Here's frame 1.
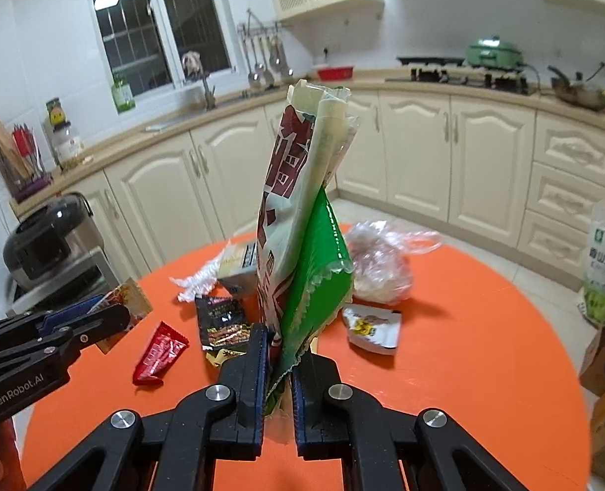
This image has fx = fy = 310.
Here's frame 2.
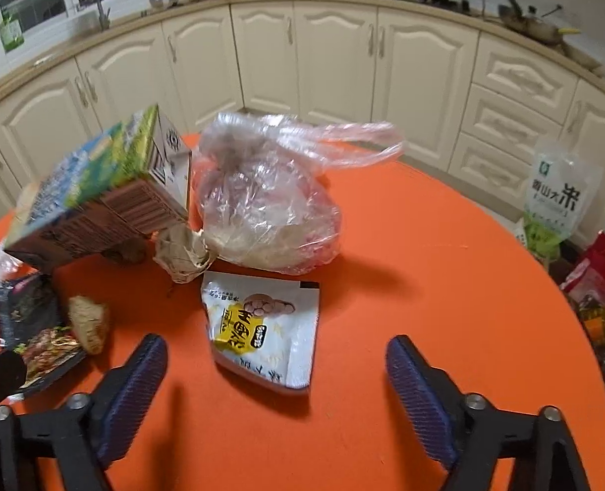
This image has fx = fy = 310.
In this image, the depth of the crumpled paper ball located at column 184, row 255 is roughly fourteen centimetres.
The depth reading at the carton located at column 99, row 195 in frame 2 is ten centimetres.
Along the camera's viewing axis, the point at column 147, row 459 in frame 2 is nine centimetres out.
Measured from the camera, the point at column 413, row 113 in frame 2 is one hundred eighteen centimetres away.
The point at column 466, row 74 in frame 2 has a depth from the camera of ninety-two centimetres.
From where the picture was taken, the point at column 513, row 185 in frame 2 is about one hundred seven centimetres away.
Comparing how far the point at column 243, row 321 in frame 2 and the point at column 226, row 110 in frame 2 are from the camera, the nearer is the point at column 243, row 321 in frame 2.
